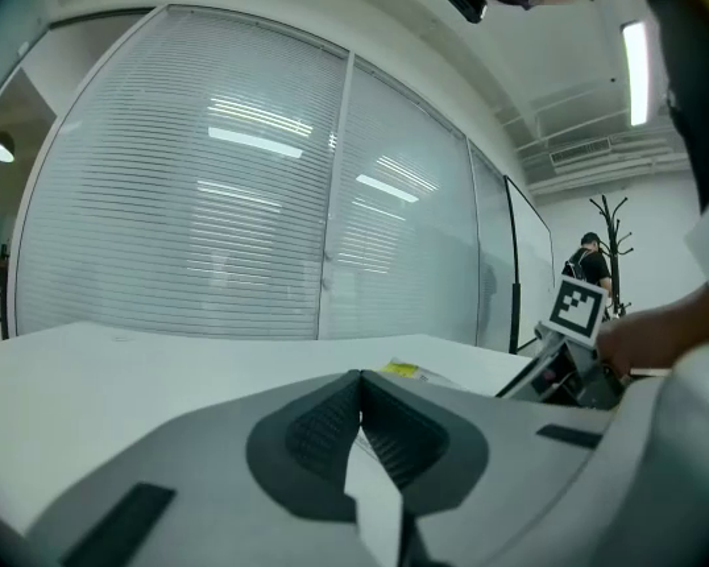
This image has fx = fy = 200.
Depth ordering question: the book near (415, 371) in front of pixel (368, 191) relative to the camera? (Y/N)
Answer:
Y.
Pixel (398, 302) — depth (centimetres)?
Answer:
81.2 centimetres.
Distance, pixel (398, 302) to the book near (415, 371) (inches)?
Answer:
20.3 inches.
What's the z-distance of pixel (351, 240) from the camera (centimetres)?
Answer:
70.1 centimetres.
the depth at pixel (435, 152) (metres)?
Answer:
0.989 metres.
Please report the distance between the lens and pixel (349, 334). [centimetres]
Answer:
69.5 centimetres.
